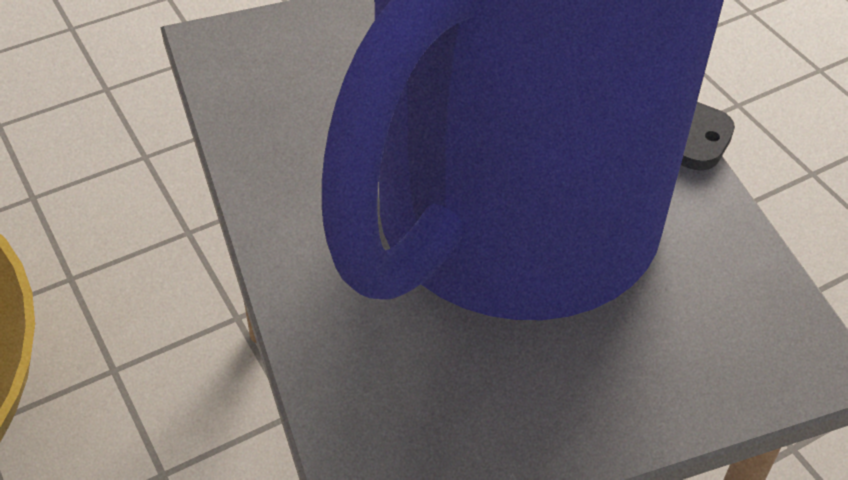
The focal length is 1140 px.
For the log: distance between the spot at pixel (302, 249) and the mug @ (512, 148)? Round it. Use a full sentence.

The spot at pixel (302, 249) and the mug @ (512, 148) sit about 7 cm from each other.

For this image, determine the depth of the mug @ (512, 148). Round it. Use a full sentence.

The z-distance from the camera to the mug @ (512, 148) is 22 cm.

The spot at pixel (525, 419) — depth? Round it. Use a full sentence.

The estimated depth of the spot at pixel (525, 419) from the camera is 25 cm.

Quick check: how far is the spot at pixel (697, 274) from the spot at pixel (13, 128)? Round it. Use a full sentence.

Between the spot at pixel (697, 274) and the spot at pixel (13, 128), the distance is 33 cm.

